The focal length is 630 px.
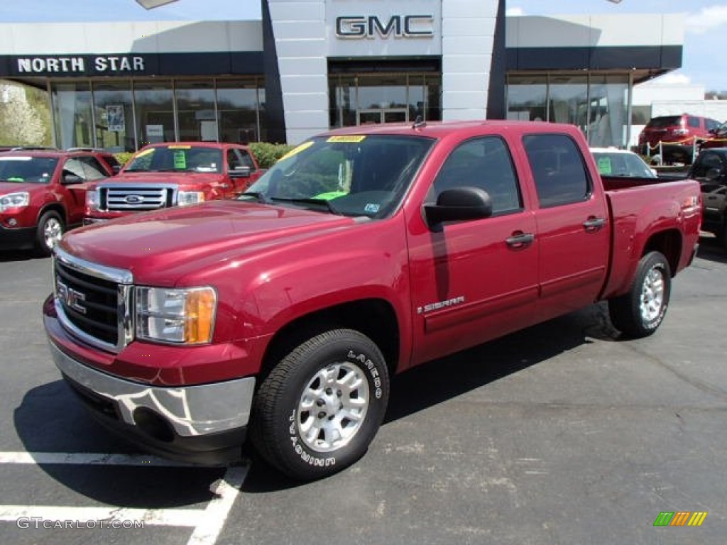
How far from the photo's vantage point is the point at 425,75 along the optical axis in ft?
75.9

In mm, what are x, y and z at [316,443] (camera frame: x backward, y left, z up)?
(-3361, 249, -914)

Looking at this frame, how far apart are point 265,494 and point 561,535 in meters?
1.47

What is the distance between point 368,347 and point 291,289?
65cm

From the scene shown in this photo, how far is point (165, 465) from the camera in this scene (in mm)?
3592

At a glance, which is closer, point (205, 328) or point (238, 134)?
point (205, 328)

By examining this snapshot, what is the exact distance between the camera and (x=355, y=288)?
131 inches

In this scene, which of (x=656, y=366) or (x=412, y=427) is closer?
(x=412, y=427)

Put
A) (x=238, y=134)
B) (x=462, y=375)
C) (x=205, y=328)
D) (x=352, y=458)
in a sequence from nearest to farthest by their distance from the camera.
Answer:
(x=205, y=328) → (x=352, y=458) → (x=462, y=375) → (x=238, y=134)

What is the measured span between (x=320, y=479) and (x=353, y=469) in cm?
21

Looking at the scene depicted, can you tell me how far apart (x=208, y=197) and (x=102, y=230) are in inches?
227

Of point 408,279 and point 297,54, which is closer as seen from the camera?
point 408,279

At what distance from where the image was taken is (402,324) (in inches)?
144

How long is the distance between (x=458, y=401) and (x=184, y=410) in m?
2.22

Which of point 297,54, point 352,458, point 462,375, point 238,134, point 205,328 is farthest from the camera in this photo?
point 238,134

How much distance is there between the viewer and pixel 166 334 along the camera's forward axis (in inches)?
114

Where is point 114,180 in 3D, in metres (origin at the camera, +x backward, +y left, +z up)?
(-9.38, 3.72, 1.37)

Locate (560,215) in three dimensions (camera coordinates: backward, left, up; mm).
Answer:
(-4605, -1444, 419)

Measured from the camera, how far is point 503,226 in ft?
13.8

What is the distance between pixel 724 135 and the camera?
24.5 metres

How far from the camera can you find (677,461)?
3.60 m

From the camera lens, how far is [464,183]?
4090mm

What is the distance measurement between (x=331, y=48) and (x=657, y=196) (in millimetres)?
16985
